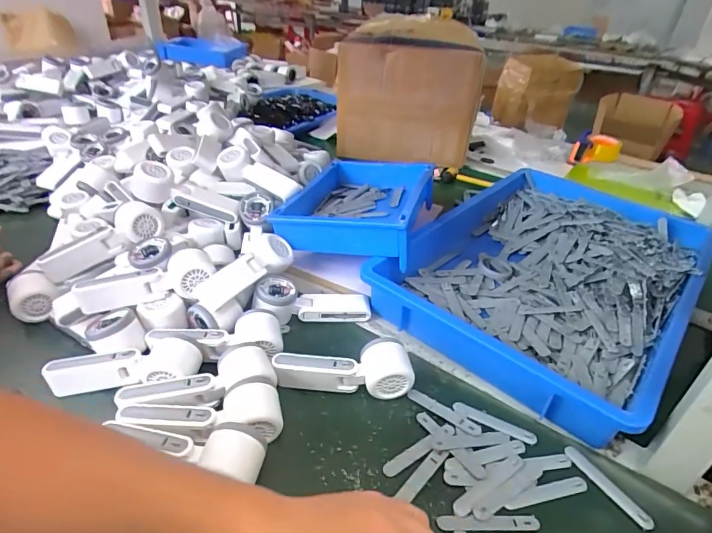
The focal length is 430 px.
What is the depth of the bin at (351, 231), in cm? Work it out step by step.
Opposite edges: (277, 208), (430, 208)
Actual span ≈ 27.4 cm
Apparent span = 430 - 277 = 153 px
Depth = focal length · actual span / apparent span = 430 · 27.4 / 153 = 77.0 cm
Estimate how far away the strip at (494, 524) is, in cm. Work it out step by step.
Opposite edges: (436, 524), (539, 523)
Actual span ≈ 10.0 cm
Apparent span = √((539 - 436)² + (524 - 523)²) = 103 px
Depth = focal length · actual span / apparent span = 430 · 10.0 / 103 = 41.7 cm
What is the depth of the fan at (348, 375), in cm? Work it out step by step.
Opposite edges: (278, 384), (412, 365)
Actual span ≈ 16.6 cm
Apparent span = √((412 - 278)² + (384 - 365)²) = 135 px
Depth = focal length · actual span / apparent span = 430 · 16.6 / 135 = 52.9 cm
